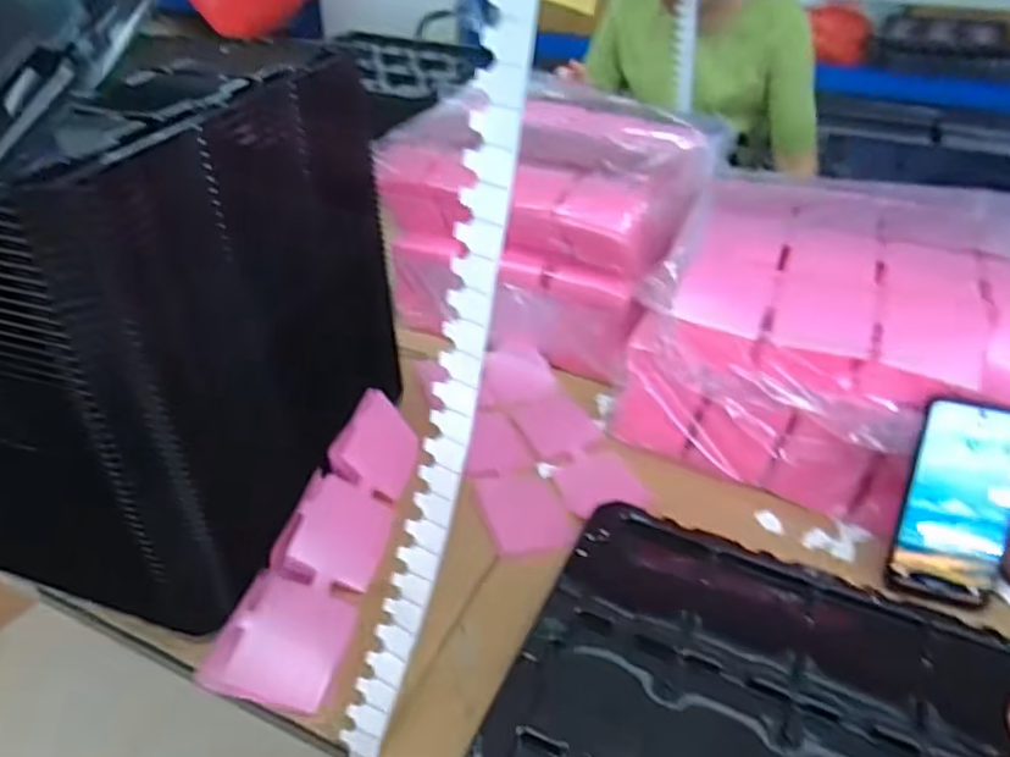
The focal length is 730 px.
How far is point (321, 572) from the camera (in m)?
0.624
